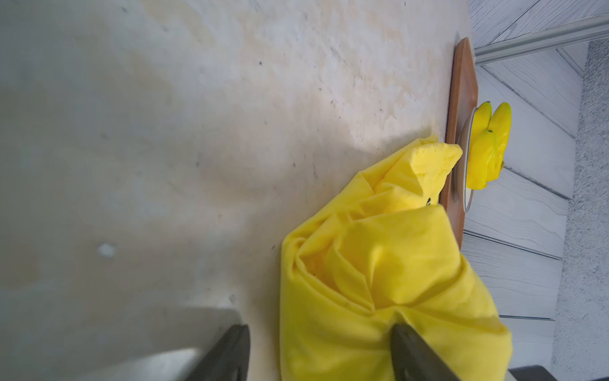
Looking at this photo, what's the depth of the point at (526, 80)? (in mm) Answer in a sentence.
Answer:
Relative to the camera, the point at (526, 80) sits at a depth of 549 millimeters.
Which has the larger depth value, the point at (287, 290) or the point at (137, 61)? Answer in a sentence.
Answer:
When the point at (287, 290) and the point at (137, 61) are compared by camera distance, the farther is the point at (287, 290).
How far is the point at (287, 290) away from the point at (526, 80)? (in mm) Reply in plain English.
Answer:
Straight-line distance, the point at (287, 290) to the point at (526, 80): 766 millimeters.
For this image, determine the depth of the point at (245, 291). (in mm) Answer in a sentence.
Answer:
The distance from the camera to the point at (245, 291) is 99 millimeters.
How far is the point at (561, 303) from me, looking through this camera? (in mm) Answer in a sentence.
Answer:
From where the picture was taken, the point at (561, 303) is about 552 millimeters away.
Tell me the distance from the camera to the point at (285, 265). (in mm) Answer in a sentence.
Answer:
Relative to the camera, the point at (285, 265) sits at a depth of 98 millimeters.
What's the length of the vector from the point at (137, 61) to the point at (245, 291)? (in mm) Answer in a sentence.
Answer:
The straight-line distance between the point at (137, 61) and the point at (245, 291) is 84 millimeters.
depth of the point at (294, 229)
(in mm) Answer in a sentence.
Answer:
The camera depth at the point at (294, 229) is 111 millimeters.
